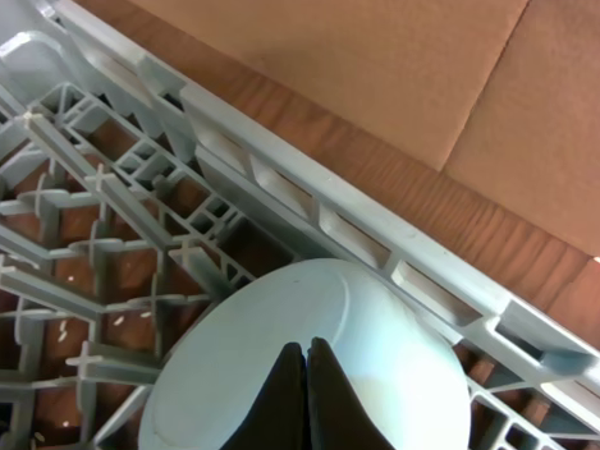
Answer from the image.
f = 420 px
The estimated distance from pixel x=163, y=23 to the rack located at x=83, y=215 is 182 millimetres.
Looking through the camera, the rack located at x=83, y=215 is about 265 millimetres away.
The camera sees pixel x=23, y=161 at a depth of 276 millimetres.
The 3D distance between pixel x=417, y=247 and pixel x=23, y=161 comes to 265 millimetres.
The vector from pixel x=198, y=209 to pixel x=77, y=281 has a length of 85 millimetres.
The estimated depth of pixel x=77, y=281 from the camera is 248 millimetres.
